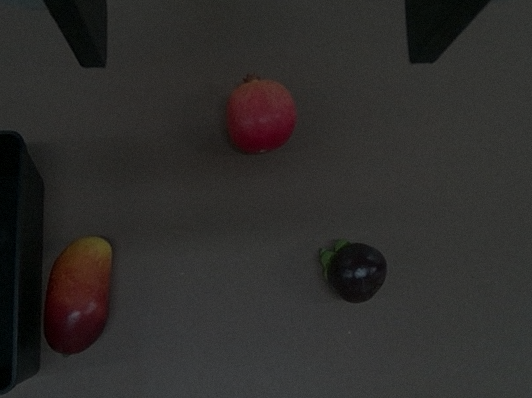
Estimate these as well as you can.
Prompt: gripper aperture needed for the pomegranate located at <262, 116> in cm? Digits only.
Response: 7.4

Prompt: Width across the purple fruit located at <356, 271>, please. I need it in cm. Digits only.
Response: 6.3

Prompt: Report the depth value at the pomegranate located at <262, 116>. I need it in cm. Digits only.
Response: 52.6

